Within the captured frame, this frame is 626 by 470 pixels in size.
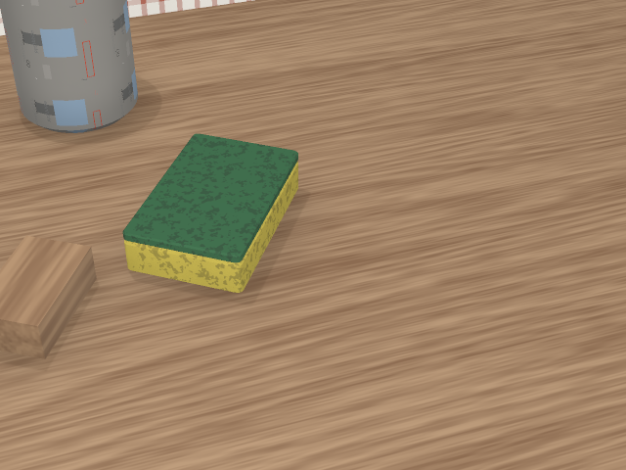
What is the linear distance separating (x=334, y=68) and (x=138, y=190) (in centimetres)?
21.1

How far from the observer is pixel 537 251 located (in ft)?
2.006

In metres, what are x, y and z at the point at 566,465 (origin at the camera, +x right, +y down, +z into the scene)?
(0.123, 0.111, 0.484)

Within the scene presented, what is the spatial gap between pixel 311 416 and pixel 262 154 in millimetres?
198

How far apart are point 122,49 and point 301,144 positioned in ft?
0.461

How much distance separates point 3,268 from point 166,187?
11.0 cm

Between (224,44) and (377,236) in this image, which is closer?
(377,236)

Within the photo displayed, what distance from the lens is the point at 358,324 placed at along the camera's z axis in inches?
22.03

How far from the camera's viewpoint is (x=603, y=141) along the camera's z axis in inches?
27.86

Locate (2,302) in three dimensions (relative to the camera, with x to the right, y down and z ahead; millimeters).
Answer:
(-167, 36, 536)

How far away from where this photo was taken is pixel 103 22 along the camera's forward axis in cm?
66.6

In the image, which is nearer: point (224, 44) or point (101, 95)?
point (101, 95)

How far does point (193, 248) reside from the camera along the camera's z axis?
0.566m

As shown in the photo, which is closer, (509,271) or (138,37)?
(509,271)

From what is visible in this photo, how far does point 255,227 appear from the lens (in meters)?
0.580

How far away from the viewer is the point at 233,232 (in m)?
0.576

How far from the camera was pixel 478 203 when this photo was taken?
2.130 feet
